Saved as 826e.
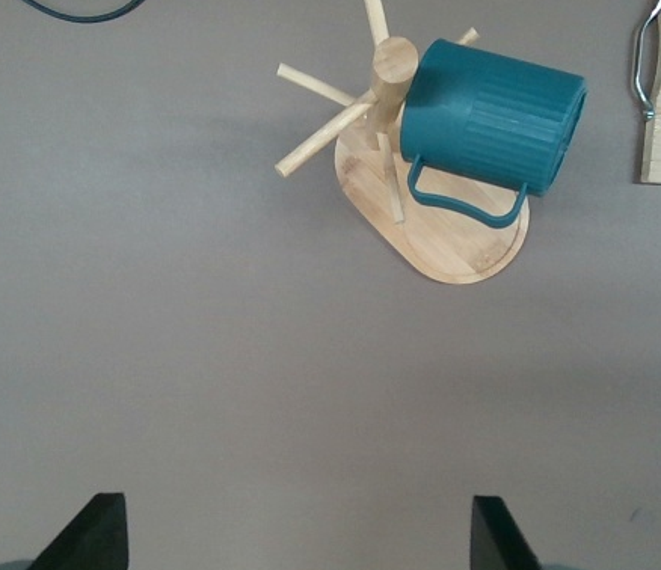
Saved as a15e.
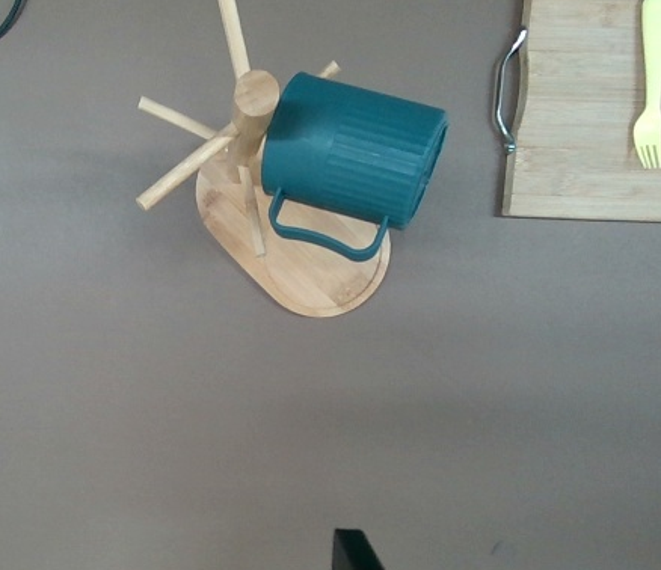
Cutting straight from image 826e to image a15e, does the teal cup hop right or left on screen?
left
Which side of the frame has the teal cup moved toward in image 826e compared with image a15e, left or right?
right
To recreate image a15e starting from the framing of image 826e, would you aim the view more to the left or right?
right
